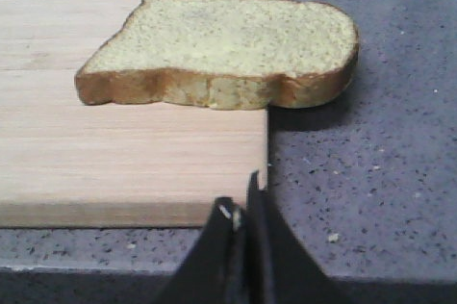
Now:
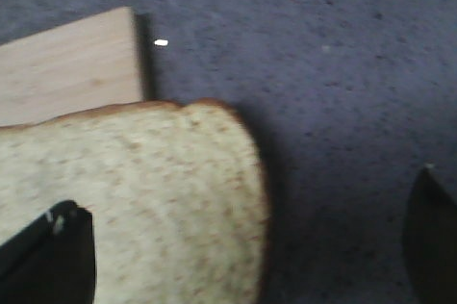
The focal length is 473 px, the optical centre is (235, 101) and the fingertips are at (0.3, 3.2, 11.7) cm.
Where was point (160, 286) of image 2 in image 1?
[273, 50]
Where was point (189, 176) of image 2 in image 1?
[302, 22]
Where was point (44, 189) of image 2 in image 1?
[201, 15]
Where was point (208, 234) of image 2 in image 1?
[312, 41]
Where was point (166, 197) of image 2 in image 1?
[285, 26]
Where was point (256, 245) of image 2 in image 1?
[346, 50]
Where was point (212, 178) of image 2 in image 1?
[318, 25]
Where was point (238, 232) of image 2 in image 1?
[333, 44]
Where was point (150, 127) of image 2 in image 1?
[278, 5]
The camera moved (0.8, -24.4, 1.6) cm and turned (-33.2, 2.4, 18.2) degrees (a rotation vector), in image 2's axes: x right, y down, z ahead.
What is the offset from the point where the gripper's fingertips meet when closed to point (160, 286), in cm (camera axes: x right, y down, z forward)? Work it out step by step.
In image 1: (273, 50)
Lens distortion: small
Corrected for the turn = (273, 50) rotated by (33.2, -2.4, -18.2) degrees = (185, -291)
Parallax in y = -291 - 286 = -577 px
Pixels from centre = -291 - 101 = -392 px
Depth = (focal length * move down - pixels from centre * move ahead) / parallax = (473 * (-24.4) - (-392) * 1.6) / (-577) = (-11541.2 - (-627.2)) / (-577) = -10914 / (-577) = 18.9 cm
Right of the camera = (x - centre x) * depth / focal length = (160 - 235) * 18.9 / 473 = -3.0 cm
Down from the camera = (y - centre y) * depth / focal length = (286 - 101) * 18.9 / 473 = 7.4 cm
From the fingertips = (right, down, depth) - fingertips = (-3.0, 7.4, 18.9) - (0.3, 3.2, 11.7) = (-3.3, 4.2, 7.2) cm
Between the fingers? no
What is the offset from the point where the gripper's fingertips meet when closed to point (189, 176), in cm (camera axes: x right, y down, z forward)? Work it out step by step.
In image 1: (302, 22)
Lens distortion: small
Corrected for the turn = (302, 22) rotated by (33.2, -2.4, -18.2) degrees = (209, -351)
Parallax in y = -351 - 176 = -527 px
Pixels from centre = -351 - 101 = -452 px
Depth = (focal length * move down - pixels from centre * move ahead) / parallax = (473 * (-24.4) - (-452) * 1.6) / (-527) = (-11541.2 - (-723.2)) / (-527) = -10818 / (-527) = 20.5 cm
Right of the camera = (x - centre x) * depth / focal length = (189 - 235) * 20.5 / 473 = -2.0 cm
Down from the camera = (y - centre y) * depth / focal length = (176 - 101) * 20.5 / 473 = 3.3 cm
From the fingertips = (right, down, depth) - fingertips = (-2.0, 3.3, 20.5) - (0.3, 3.2, 11.7) = (-2.3, 0.1, 8.8) cm
Between the fingers? no
